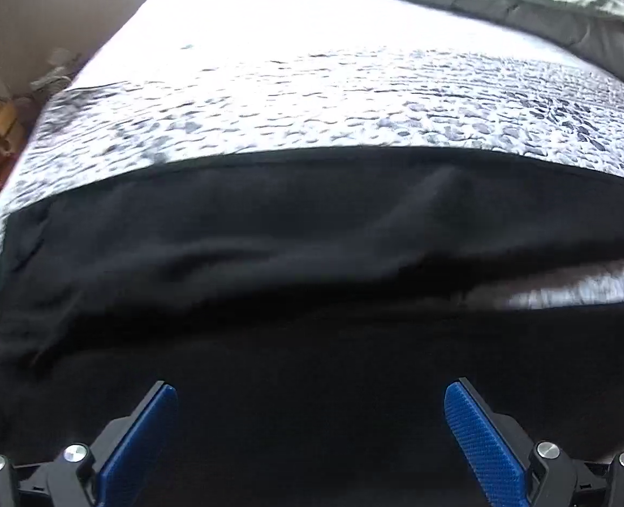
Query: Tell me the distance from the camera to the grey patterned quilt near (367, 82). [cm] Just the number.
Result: 43.3
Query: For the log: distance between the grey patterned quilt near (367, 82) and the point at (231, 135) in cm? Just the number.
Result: 20.7
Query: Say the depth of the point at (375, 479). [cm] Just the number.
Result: 17.7
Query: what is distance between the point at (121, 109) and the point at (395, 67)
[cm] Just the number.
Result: 47.9
